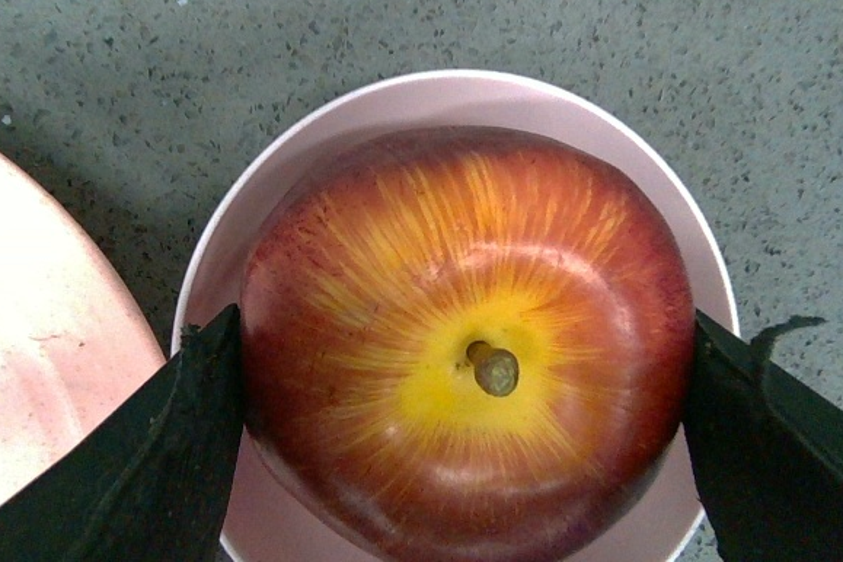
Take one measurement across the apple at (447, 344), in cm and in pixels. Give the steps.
Actual size ≈ 6.8 cm
Endpoints: (243, 344), (692, 344)
Apparent size = 692 - 243 = 449 px
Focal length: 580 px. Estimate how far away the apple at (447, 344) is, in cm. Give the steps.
Distance = focal length * actual size / apparent size = 580 * 6.8 / 449 = 8.8 cm
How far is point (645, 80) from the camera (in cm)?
18.5
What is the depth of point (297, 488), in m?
0.086
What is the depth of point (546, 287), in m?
0.081
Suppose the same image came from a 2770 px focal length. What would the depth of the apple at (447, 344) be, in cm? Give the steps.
Distance = focal length * actual size / apparent size = 2770 * 6.8 / 449 = 42.0 cm
